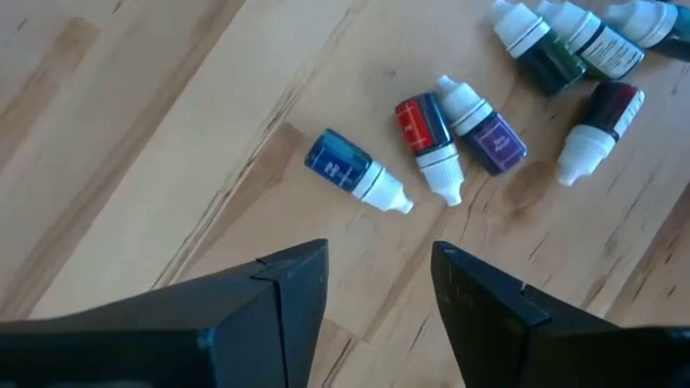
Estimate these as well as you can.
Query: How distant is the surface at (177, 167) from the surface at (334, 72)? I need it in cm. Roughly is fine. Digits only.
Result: 8
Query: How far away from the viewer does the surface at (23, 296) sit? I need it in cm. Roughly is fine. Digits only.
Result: 15
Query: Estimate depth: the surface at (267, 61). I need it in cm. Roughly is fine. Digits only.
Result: 16
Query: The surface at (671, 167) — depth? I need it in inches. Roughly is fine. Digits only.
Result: 7
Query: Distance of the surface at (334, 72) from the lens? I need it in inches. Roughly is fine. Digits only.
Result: 6
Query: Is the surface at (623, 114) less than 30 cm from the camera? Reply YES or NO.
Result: YES
